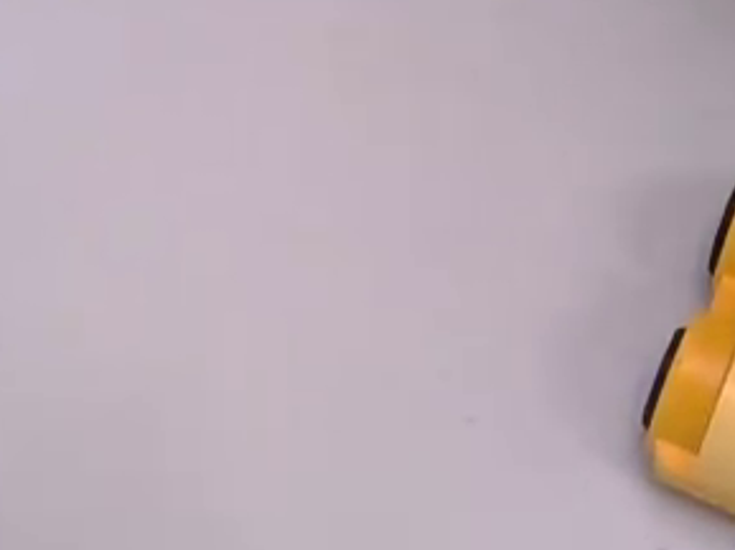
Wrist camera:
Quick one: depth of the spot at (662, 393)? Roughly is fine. 9 inches.
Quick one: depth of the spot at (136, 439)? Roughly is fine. 11 inches.
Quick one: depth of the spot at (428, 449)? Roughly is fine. 11 inches.
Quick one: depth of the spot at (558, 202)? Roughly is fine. 12 inches.
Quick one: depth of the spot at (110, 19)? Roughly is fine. 15 inches.
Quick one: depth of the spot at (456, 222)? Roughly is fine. 12 inches.
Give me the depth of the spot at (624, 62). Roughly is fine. 13 inches.
